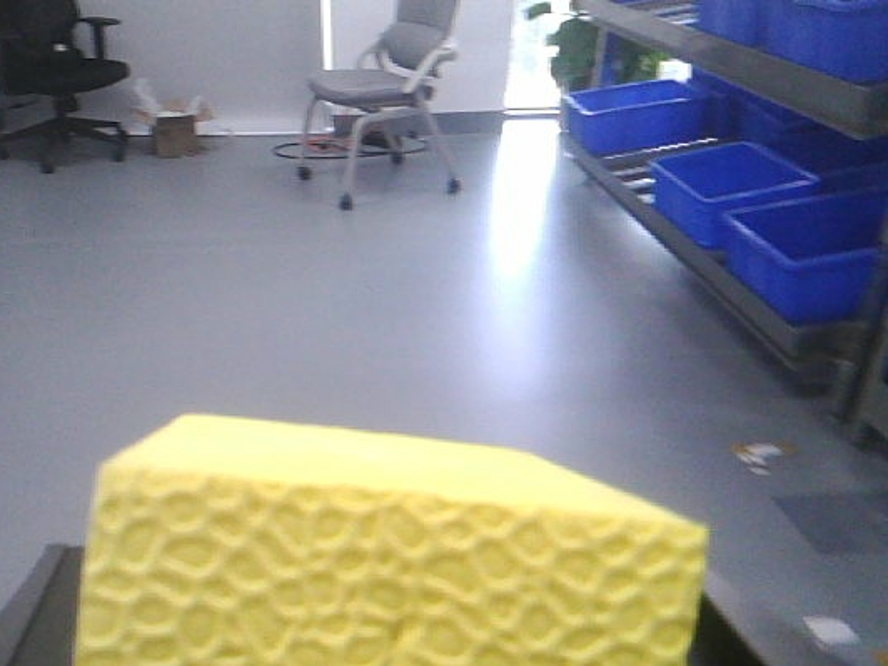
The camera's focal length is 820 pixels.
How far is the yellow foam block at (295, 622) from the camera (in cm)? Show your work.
Physical size ≈ 5.6 cm
Edges: (81, 603), (683, 659)
Size in the image = sqrt((683 - 81)^2 + (659 - 603)^2) = 605 px
Depth = focal length * physical size / size in the image = 820 * 5.6 / 605 = 7.6 cm
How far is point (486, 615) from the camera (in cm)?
7.5
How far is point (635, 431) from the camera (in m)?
1.970
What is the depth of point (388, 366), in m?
2.252
